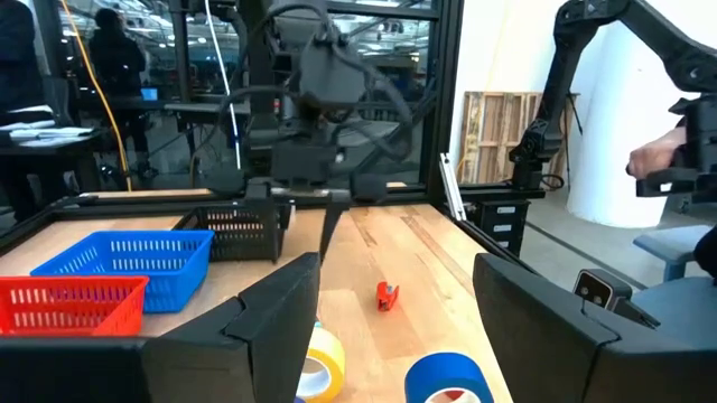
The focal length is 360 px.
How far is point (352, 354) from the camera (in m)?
0.353
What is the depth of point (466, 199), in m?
0.834
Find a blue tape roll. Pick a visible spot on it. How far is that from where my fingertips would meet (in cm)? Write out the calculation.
Where the fingertips would meet: pixel (395, 268), depth ≈ 11.0 cm
Blue tape roll: pixel (444, 371), depth ≈ 26.2 cm
Ahead = object depth − fingertip depth = 26.2 − 11.0 = 15.2 cm
Right of the fingertips ≈ 5.0 cm
Down from the fingertips ≈ 10.2 cm
Distance = √(ahead² + right² + down²) = √(15.2² + 5.0² + 10.2²) = 19.0 cm
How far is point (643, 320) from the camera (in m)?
0.376
